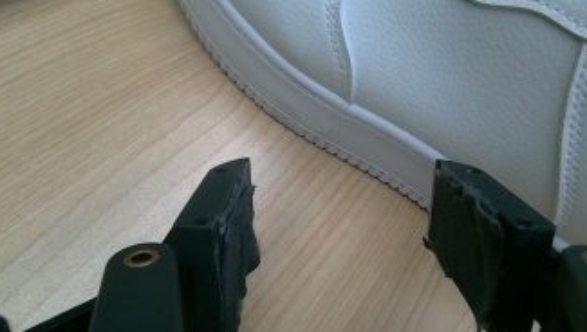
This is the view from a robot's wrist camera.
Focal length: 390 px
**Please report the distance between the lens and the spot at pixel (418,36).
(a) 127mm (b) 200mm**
(a) 127mm

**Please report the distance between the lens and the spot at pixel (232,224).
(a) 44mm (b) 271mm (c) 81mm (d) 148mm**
(c) 81mm

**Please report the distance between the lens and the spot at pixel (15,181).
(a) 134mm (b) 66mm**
(a) 134mm

